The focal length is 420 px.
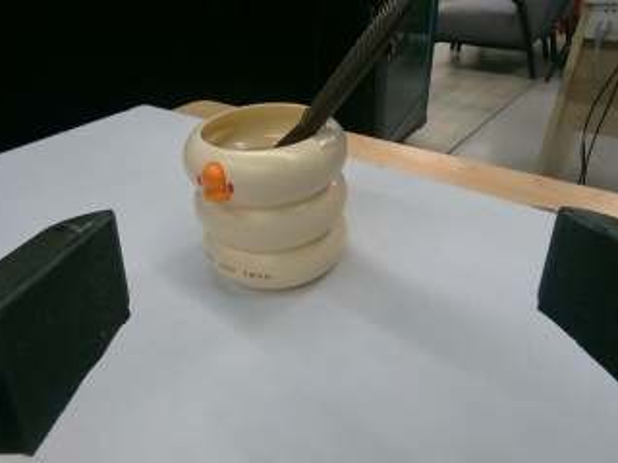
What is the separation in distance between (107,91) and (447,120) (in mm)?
1794

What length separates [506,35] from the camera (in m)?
2.879

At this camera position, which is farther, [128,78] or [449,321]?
[128,78]

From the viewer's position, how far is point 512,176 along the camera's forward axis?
43.4cm

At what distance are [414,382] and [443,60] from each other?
368.8cm

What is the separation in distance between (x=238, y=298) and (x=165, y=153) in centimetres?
26.2

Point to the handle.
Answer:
(348, 68)

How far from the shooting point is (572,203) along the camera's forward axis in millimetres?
385

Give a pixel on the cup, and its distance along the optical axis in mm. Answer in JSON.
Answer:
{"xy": [269, 193], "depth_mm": 233}

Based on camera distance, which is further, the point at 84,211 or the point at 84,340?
the point at 84,211

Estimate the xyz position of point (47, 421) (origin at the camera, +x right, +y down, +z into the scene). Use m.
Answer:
(-0.041, 0.030, 0.065)

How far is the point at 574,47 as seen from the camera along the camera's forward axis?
123.2cm

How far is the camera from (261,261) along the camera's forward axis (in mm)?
263

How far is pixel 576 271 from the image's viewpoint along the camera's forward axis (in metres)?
0.084

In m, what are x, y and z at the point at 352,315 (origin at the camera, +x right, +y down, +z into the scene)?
(0.027, 0.052, 0.261)

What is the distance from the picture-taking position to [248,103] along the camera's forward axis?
1.586 metres

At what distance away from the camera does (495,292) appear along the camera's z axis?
0.894 feet

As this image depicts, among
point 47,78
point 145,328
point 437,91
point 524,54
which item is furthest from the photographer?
point 524,54

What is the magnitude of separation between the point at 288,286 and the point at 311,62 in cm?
121.4
